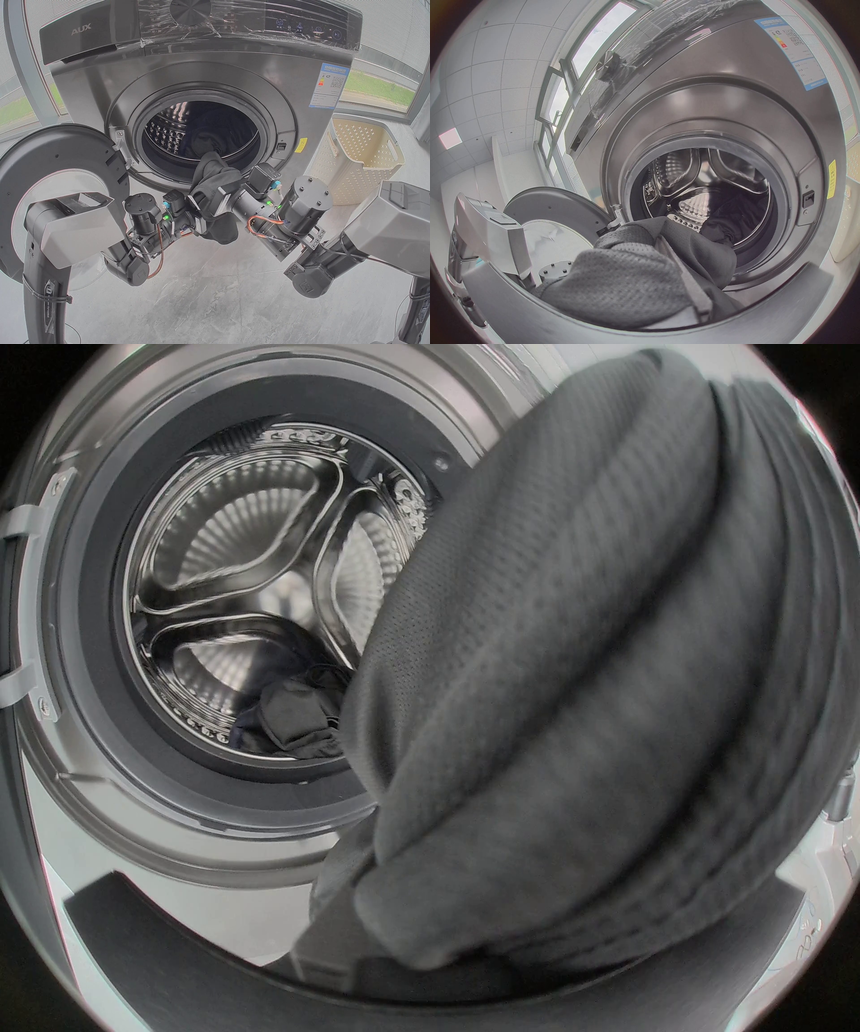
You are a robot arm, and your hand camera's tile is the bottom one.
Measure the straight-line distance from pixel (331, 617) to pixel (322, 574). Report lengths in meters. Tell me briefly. Straight-line distance, pixel (331, 617) to pixel (322, 574): 0.075 meters.
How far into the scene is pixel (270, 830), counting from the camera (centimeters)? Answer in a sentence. The z-distance from the camera to pixel (270, 830) is 13.4 centimeters.
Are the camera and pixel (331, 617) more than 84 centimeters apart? no
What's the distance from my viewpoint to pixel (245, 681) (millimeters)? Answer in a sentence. Pixel (245, 681) is at a depth of 336 millimeters.
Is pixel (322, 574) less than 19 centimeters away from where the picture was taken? no
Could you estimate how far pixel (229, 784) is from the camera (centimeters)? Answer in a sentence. From the viewpoint of this photo, pixel (229, 784) is 12.8 centimeters away.
